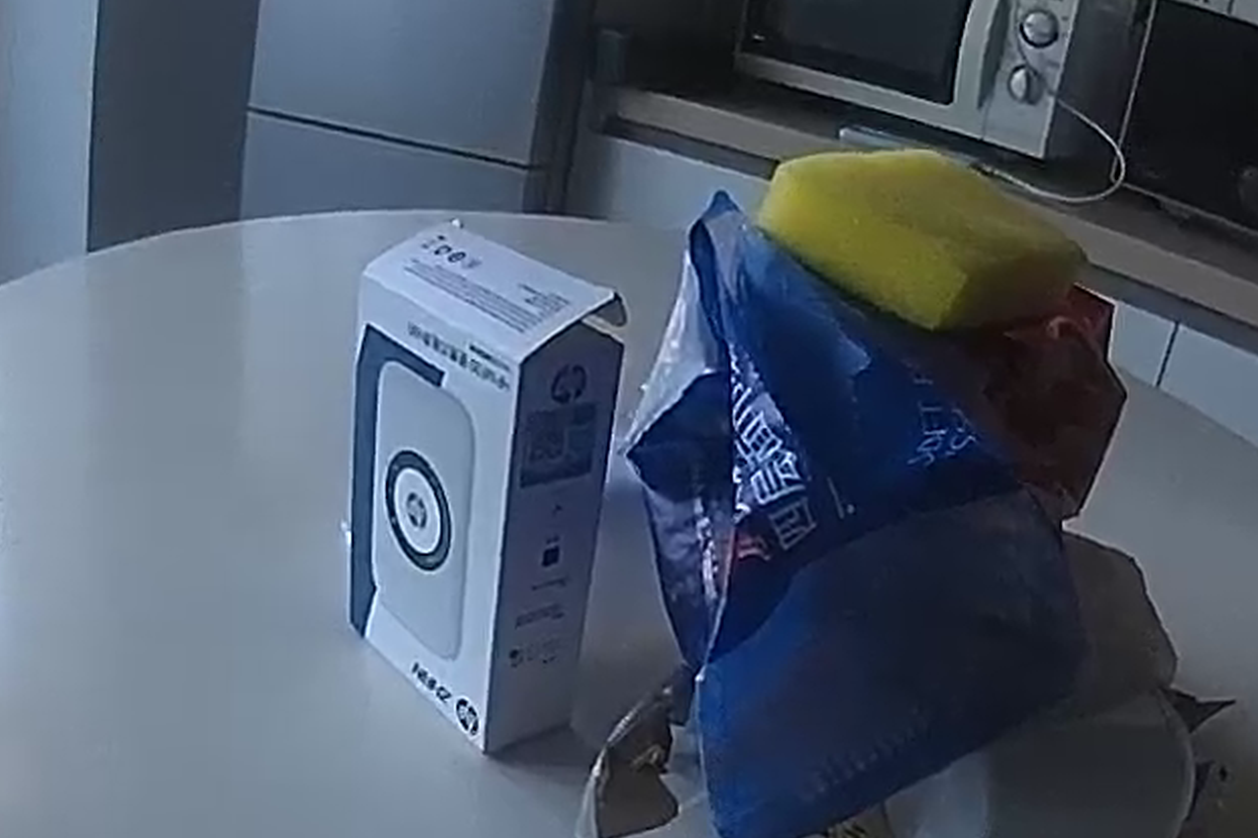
Q: If the blue plastic bag at (867, 582) were picked up and set down at the white box at (485, 354), which way would it have moved across the image: left or right?
A: Left
Q: The yellow sponge stays where it is. Does the blue plastic bag at (867, 582) need to move up or down in the image to get there?
A: Up
Q: Using the wrist camera's axes, express the position of the yellow sponge at (933, 245) relative to the white box at (485, 354) as left/right, up/down and forward/back distances.
A: Right by 10.3 cm / up by 2.4 cm / back by 1.3 cm
